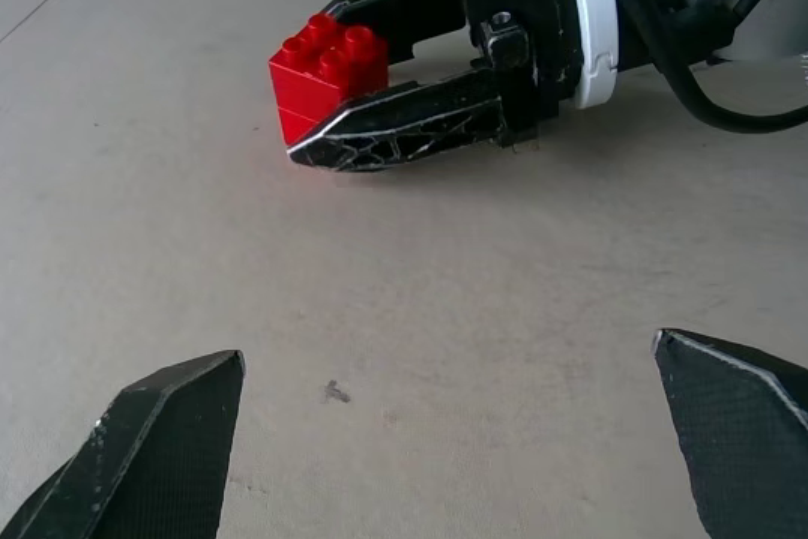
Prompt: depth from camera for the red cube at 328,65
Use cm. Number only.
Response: 20.5

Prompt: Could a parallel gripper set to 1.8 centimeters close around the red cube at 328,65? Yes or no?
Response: No.

